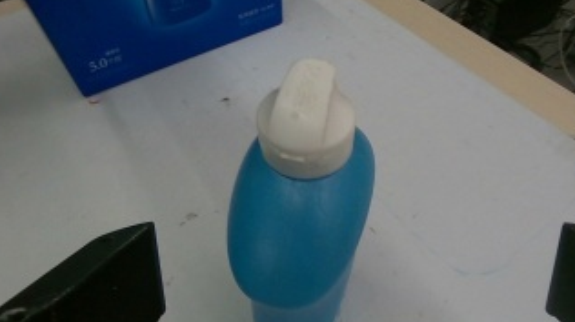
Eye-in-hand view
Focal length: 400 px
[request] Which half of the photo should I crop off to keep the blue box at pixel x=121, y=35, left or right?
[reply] Right
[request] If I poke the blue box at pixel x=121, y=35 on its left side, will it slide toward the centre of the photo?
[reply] Yes
